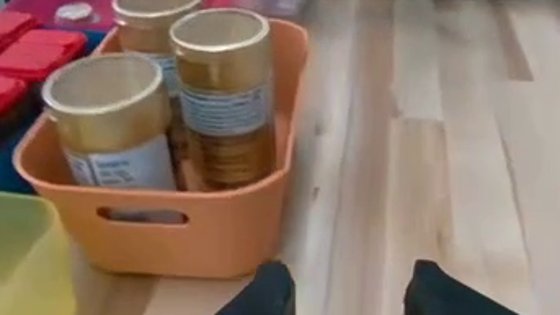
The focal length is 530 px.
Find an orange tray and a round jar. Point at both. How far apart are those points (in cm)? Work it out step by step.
Orange tray: pixel (216, 247), depth ~ 28.8 cm
Round jar: pixel (219, 36), depth ~ 31.5 cm
Gap across the image ~ 12.3 cm
Depth gap = 31.5 - 28.8 = 2.7 cm
Distance = sqrt(gap across the image**2 + depth gap**2) = sqrt(12.3**2 + 2.7**2) = 12.6 cm
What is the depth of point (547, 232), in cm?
34.6
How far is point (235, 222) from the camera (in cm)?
27.4
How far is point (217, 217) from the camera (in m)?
0.268
